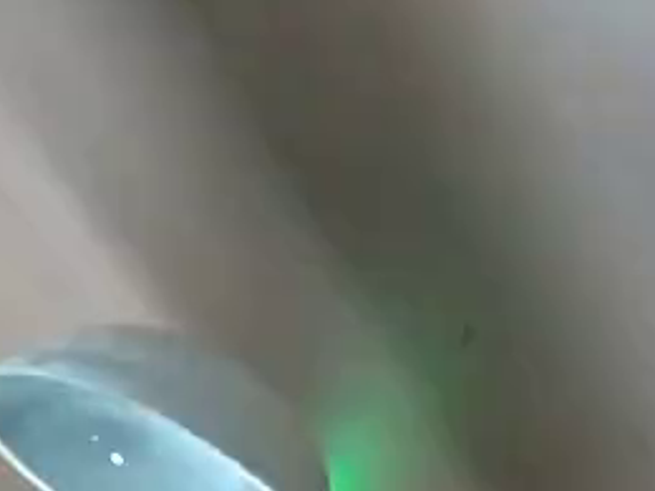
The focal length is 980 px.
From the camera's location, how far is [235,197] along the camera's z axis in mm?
467

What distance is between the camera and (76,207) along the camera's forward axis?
21.71 inches

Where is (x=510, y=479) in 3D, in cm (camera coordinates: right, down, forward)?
(9.9, 12.7, 52.8)

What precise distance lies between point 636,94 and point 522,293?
4.84 inches

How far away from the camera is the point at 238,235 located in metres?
0.489

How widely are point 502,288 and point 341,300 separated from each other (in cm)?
9.8

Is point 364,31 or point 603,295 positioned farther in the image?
point 603,295

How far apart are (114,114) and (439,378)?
0.206 m

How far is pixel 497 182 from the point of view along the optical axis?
1.228 ft

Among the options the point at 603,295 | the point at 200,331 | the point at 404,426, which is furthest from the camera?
the point at 200,331

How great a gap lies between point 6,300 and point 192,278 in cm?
21.6

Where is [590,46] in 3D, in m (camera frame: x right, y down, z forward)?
(0.085, -0.064, 0.309)

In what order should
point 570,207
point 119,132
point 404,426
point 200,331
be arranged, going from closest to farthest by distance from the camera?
point 570,207 → point 119,132 → point 404,426 → point 200,331

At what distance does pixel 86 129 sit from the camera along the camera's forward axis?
1.612ft

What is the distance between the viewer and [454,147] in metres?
0.372

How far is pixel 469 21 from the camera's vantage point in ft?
1.073

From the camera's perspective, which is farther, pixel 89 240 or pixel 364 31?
pixel 89 240

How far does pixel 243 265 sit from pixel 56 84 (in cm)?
12.8

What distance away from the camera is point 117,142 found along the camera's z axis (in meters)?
0.485

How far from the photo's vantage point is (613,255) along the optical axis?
0.371 m

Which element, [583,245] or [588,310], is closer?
[583,245]

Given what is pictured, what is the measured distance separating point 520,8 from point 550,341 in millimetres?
169

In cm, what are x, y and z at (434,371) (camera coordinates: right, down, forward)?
(5.4, 6.3, 49.0)
